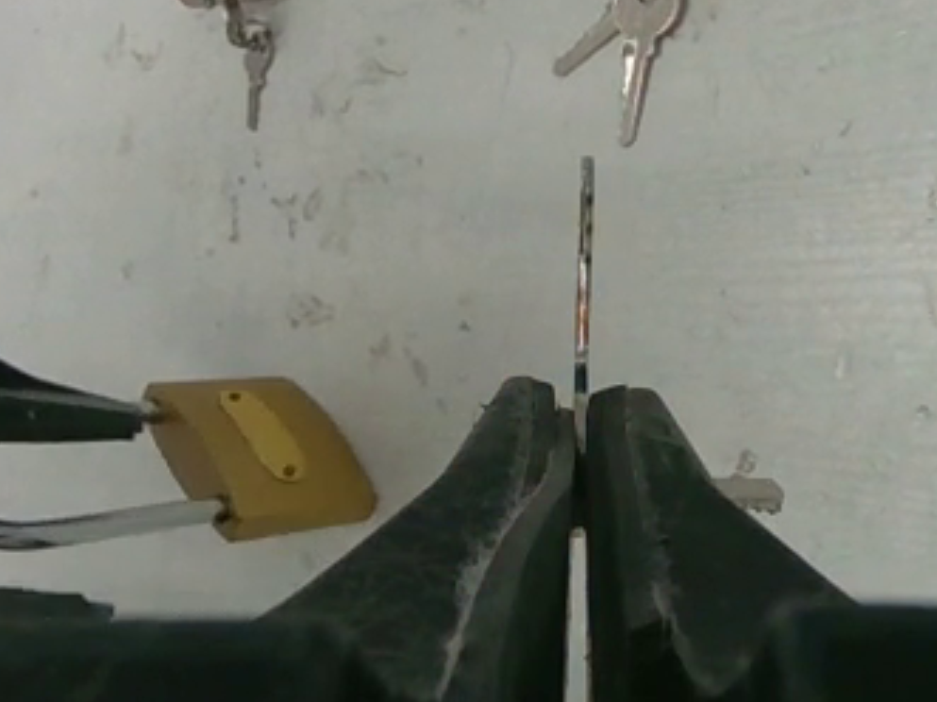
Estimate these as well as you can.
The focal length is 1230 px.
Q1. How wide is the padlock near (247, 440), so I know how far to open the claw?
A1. 47 millimeters

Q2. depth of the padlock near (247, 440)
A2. 334 millimeters

